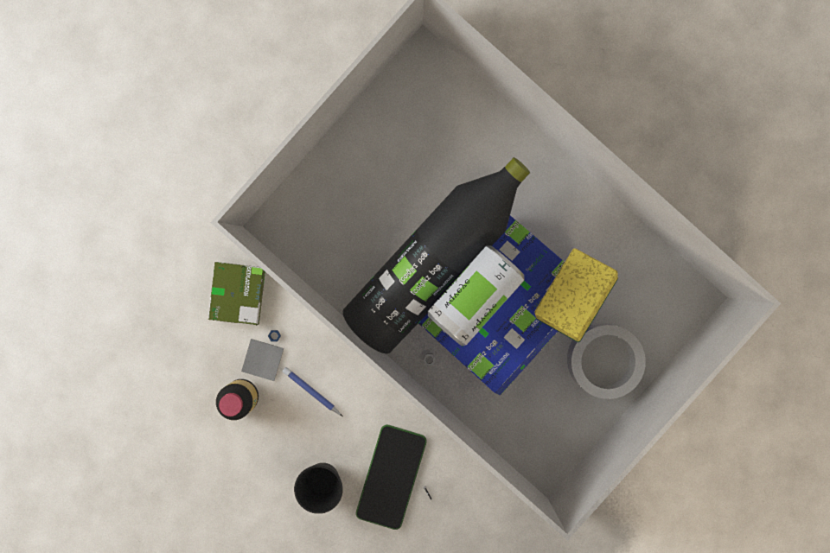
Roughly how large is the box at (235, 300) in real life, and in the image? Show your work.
Real size ≈ 8.3 cm
Opposite edges: (233, 322), (240, 264)
Apparent size = sqrt((240 - 233)^2 + (322 - 264)^2) = 58 px
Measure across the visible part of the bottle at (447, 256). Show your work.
Real size ≈ 8.2 cm
Opposite edges: (418, 229), (463, 271)
Apparent size = sqrt((463 - 418)^2 + (271 - 229)^2) = 62 px
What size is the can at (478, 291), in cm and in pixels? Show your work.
Real size ≈ 12.1 cm
Opposite edges: (444, 330), (508, 259)
Apparent size = sqrt((508 - 444)^2 + (330 - 259)^2) = 96 px
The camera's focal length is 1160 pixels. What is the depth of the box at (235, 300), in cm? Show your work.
Depth = focal length * real size / apparent size = 1160 * 8.3 / 58 = 166.0 cm
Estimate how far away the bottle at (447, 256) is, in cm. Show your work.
Depth = focal length * real size / apparent size = 1160 * 8.2 / 62 = 153.4 cm
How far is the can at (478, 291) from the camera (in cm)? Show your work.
Depth = focal length * real size / apparent size = 1160 * 12.1 / 96 = 146.2 cm
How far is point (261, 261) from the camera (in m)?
1.458
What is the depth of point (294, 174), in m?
1.669
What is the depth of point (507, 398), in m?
1.675
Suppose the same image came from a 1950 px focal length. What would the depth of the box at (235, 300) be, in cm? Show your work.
Depth = focal length * real size / apparent size = 1950 * 8.3 / 58 = 279.1 cm
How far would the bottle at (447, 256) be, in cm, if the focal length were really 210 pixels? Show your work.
Depth = focal length * real size / apparent size = 210 * 8.2 / 62 = 27.8 cm
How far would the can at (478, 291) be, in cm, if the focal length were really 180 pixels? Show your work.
Depth = focal length * real size / apparent size = 180 * 12.1 / 96 = 22.7 cm
